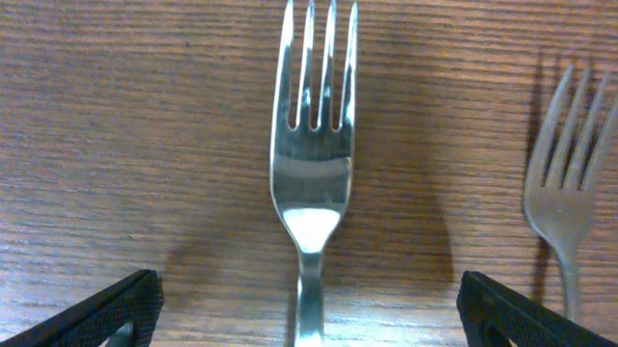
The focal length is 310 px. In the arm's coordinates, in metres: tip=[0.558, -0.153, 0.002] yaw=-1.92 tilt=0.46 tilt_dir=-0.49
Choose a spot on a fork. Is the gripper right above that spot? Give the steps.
Fork: at (558, 192)
Spot straight below the gripper: (304, 280)
Error right in the image ≈ 0.086 m
Error up in the image ≈ 0.029 m
Image right, in the arm's axes = (cos(yaw), sin(yaw)) = (cos(-1.92), sin(-1.92)) = (-0.342, -0.940)
Image up, in the arm's axes = (-sin(yaw), cos(yaw)) = (0.940, -0.342)
Move = error right × image right + error up × image up = 0.086 × (-0.342, -0.940) + 0.029 × (0.940, -0.342) = (-0.002, -0.091) m
Goal = tip + move = (0.558, -0.153) + (-0.002, -0.091) = (0.556, -0.244) m
Length of the move = √((-0.002)² + (-0.091)²) = 0.091 m
Lined up (within 0.02 m)? 0.091 ≥ 0.02, so no
